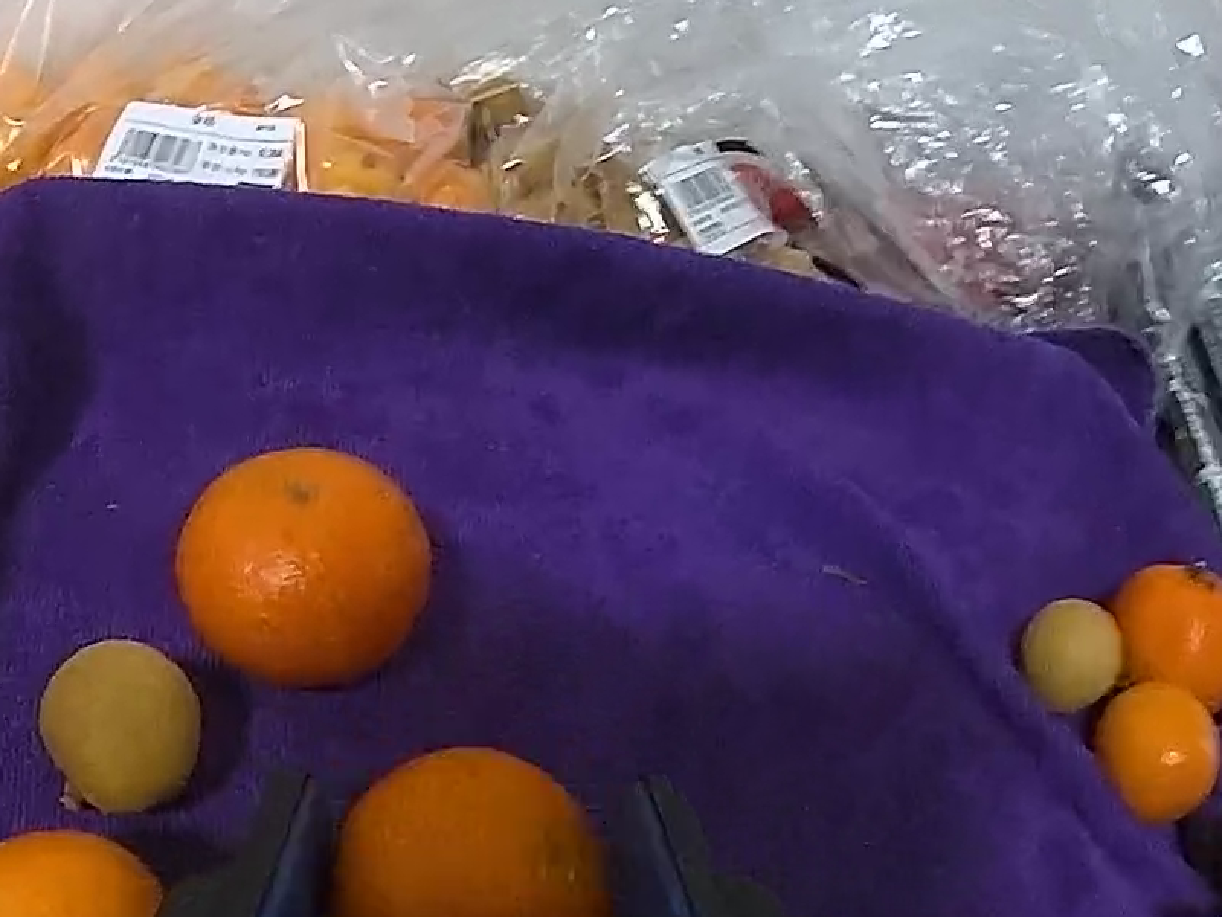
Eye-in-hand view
* **estimated 3D distance, the yellow-green fruit at (x=118, y=722) to the orange at (x=473, y=885):** 5.7 centimeters
* **the yellow-green fruit at (x=118, y=722) z distance from camera:** 12.5 centimeters
* **object width the larger mandarin at (x=304, y=565):** 4.2 centimeters
* **the orange at (x=473, y=885) depth estimate:** 10.2 centimeters
* **depth at the larger mandarin at (x=304, y=565):** 14.2 centimeters
